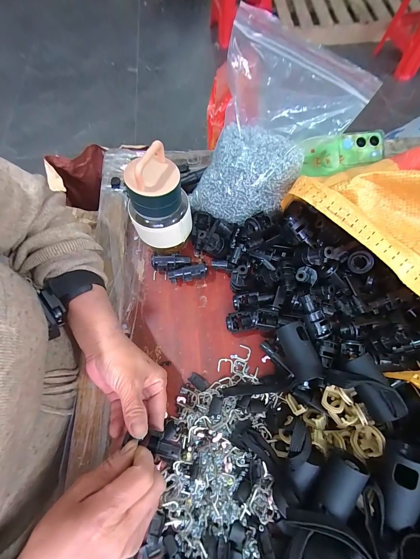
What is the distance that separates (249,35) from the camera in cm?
26.3

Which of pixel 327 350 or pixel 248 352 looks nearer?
pixel 327 350

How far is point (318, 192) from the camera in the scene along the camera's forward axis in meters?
0.253

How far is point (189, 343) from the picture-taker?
0.994ft

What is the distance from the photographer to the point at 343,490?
0.587 ft

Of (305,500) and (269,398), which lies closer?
(305,500)

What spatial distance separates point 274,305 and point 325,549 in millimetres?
226

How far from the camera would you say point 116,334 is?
251 mm

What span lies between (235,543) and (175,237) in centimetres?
33.8

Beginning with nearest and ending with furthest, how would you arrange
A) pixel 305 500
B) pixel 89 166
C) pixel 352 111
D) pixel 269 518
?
pixel 305 500
pixel 269 518
pixel 352 111
pixel 89 166

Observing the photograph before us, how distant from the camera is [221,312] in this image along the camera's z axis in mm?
319

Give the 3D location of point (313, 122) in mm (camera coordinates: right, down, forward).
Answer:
(124, -183, 296)

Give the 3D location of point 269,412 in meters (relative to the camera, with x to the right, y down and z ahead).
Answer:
(0.071, 0.159, 0.258)

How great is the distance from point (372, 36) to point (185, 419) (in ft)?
8.082

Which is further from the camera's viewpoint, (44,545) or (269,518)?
(269,518)

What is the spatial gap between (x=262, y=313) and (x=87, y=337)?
19.8cm

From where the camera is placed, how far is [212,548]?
0.658ft

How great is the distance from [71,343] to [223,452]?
217 millimetres

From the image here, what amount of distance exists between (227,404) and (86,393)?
0.541 ft

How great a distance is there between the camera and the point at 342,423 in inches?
8.45

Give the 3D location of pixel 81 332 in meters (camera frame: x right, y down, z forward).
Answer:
(-0.139, 0.060, 0.255)

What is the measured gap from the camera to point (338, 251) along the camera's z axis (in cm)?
29.0

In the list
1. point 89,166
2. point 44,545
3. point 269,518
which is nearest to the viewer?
point 44,545
